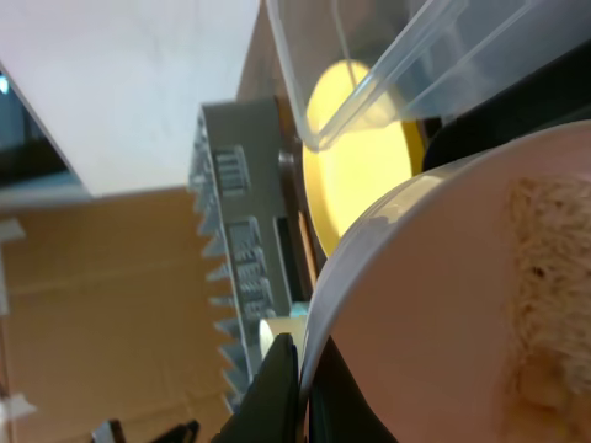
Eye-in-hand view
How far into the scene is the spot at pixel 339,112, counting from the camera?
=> approx. 6.2 inches
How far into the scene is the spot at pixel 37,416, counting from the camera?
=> approx. 38.5 inches
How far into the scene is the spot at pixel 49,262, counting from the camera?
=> approx. 41.2 inches
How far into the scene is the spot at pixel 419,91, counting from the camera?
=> approx. 6.0 inches
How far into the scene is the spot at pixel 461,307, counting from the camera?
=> approx. 5.0 inches
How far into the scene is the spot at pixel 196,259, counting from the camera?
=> approx. 44.4 inches
